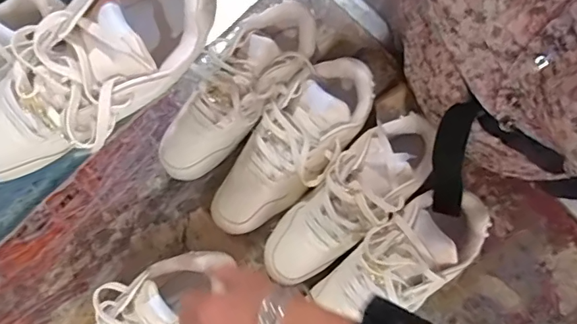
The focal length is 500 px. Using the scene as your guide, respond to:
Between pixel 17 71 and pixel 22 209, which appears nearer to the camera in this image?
pixel 17 71

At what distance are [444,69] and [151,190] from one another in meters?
0.40

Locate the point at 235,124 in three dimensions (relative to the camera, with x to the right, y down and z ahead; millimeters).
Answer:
(-65, -46, 605)

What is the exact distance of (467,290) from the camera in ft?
2.07

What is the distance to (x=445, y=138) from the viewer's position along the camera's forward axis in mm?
466

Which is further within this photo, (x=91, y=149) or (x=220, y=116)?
(x=220, y=116)

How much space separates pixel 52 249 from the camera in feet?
2.10

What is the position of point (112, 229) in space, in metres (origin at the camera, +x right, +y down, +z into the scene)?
(-0.229, 0.088, 0.644)

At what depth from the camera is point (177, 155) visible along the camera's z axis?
0.62 m

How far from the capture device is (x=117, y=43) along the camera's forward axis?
0.37 metres

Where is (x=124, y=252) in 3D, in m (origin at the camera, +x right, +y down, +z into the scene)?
(-0.210, 0.116, 0.636)

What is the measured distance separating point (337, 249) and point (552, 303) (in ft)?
0.96

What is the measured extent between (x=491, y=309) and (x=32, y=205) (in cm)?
62.8

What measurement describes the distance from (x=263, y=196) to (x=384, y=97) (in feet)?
0.71

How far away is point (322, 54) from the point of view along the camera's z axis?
27.01 inches

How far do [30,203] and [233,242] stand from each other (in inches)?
11.60

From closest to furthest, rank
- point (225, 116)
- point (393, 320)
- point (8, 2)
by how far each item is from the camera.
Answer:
point (393, 320) < point (225, 116) < point (8, 2)

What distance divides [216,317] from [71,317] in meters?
0.29

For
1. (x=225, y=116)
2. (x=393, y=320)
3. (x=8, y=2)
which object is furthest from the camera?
(x=8, y=2)

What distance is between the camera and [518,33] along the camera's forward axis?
0.27 metres

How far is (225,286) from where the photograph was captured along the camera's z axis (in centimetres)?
44.8

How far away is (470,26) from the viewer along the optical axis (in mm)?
281
